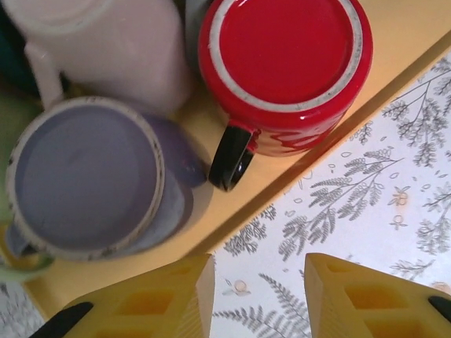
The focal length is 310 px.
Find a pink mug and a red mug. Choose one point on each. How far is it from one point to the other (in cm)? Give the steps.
Pink mug: at (102, 25), depth ≈ 13.3 cm
Red mug: at (285, 38), depth ≈ 14.1 cm
Offset in the image plane ≈ 8.1 cm
Depth offset = 14.1 - 13.3 = 0.8 cm
Total distance = √(offset in the image plane² + depth offset²) = √(8.1² + 0.8²) = 8.1 cm
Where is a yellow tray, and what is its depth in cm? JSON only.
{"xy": [423, 9], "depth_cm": 22.5}
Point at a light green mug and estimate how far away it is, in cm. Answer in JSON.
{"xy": [18, 111], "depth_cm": 17.2}
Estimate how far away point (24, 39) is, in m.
0.169
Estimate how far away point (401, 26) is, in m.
0.225
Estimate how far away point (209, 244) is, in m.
0.211
